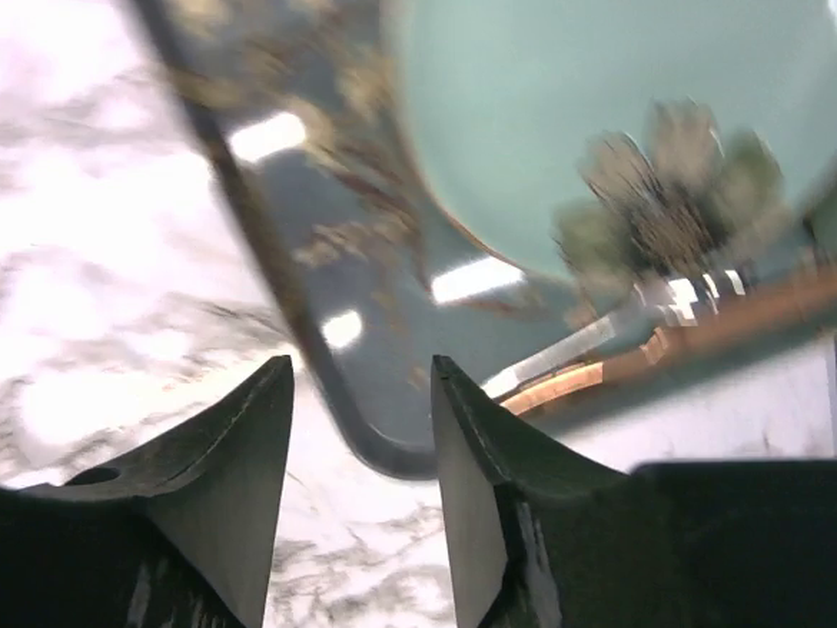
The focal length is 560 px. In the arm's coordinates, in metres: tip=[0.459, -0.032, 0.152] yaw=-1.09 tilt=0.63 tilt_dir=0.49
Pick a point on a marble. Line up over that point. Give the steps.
Marble: pixel (98, 305)
Going straight down, the gripper lands at: (373, 271)
Gap right in the image ≈ -0.142 m
Gap up in the image ≈ -0.016 m
Image right, in the arm's axes = (cos(yaw), sin(yaw)) = (cos(-1.09), sin(-1.09)) = (0.462, -0.887)
Image up, in the arm's axes = (-sin(yaw), cos(yaw)) = (0.887, 0.462)
Move = gap right × image right + gap up × image up = -0.142 × (0.462, -0.887) + (-0.016) × (0.887, 0.462) = (-0.080, 0.119) m
New position = tip + move = (0.459, -0.032) + (-0.080, 0.119) = (0.379, 0.087) m
Length of the move = √((-0.080)² + 0.119²) = 0.143 m
Lined up to begin with (within 0.02 m)? 0.143 ≥ 0.02, so no
